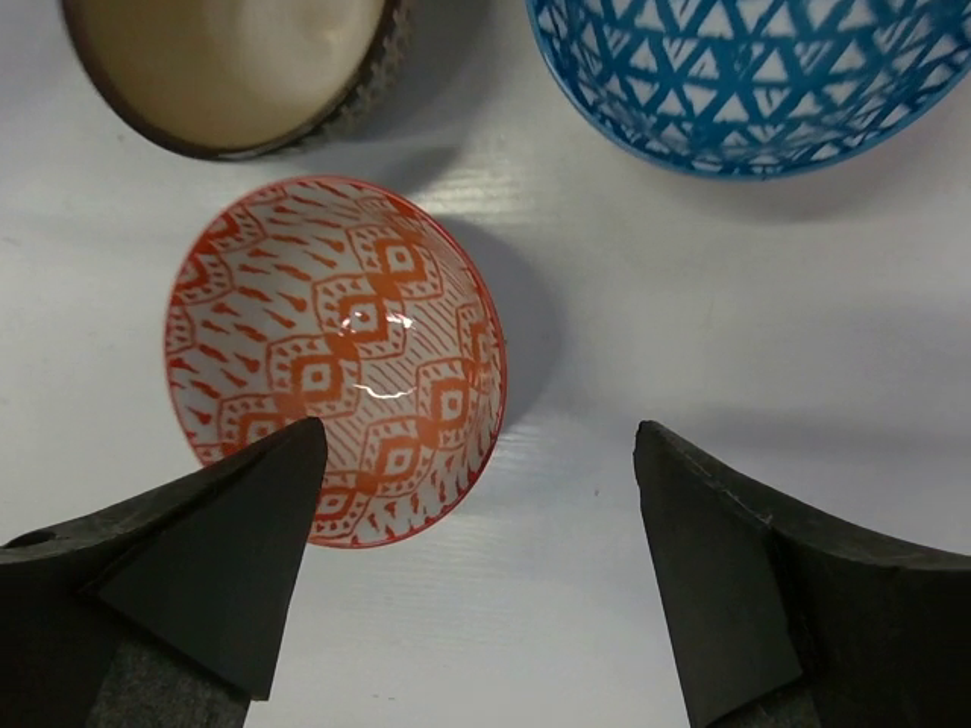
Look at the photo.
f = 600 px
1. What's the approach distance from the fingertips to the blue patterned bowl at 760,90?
Close to 104 mm.
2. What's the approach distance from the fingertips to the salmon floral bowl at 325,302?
Close to 82 mm.
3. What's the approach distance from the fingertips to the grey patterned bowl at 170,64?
Close to 128 mm.
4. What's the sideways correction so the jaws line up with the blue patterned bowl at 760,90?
It comes to 88 mm to the right.
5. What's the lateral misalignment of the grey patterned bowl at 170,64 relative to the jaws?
110 mm to the left or so.
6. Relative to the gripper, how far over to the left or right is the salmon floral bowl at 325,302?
Probably 61 mm to the left.
